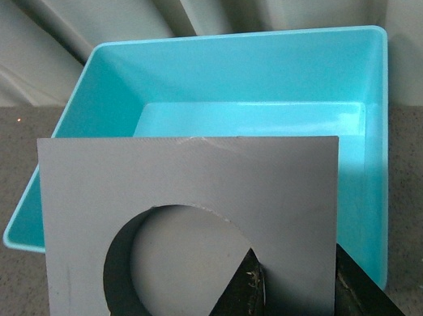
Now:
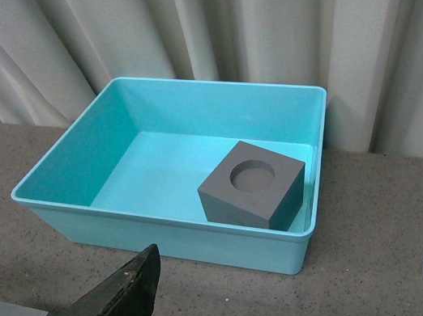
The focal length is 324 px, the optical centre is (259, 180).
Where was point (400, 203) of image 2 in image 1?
out of view
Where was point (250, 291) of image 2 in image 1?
out of view
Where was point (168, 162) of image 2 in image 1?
hidden
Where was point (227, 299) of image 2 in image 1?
out of view
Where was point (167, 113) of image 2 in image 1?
[172, 80]
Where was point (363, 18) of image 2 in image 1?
out of view
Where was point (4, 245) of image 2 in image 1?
[29, 263]
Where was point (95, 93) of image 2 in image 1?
[83, 61]
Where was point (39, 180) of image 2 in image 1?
[34, 209]
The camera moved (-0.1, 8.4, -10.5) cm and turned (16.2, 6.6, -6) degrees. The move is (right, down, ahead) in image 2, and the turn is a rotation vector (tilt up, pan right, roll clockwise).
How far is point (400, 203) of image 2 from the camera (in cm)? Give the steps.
Same point in image 1: out of view, so can't triangulate
Estimated depth ≈ 42.1 cm
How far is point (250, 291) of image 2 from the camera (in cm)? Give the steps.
Same point in image 1: out of view, so can't triangulate
Estimated depth ≈ 35.5 cm
